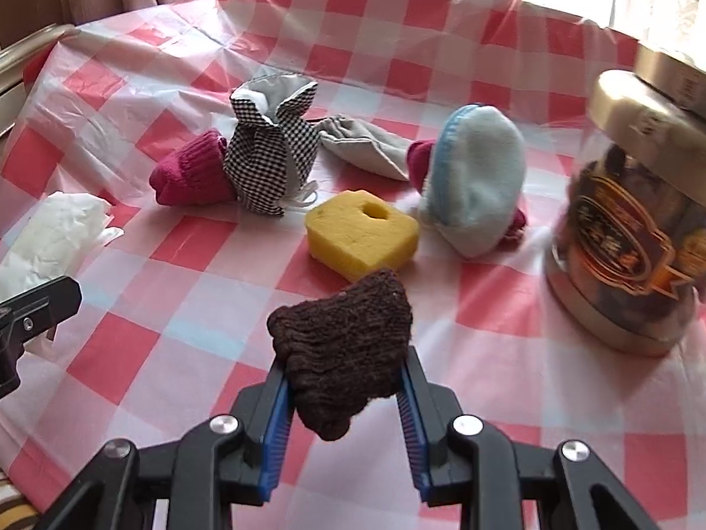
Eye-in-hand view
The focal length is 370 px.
Not the length, the width: how wide is the yellow sponge at pixel (358,237)?
(1) 26 cm
(2) 7 cm
(3) 14 cm
Answer:
(2)
Work out whether the checked tablecloth at pixel (519,398) or the yellow sponge at pixel (358,237) is the more distant one.
(1) the checked tablecloth
(2) the yellow sponge
Answer:
(2)
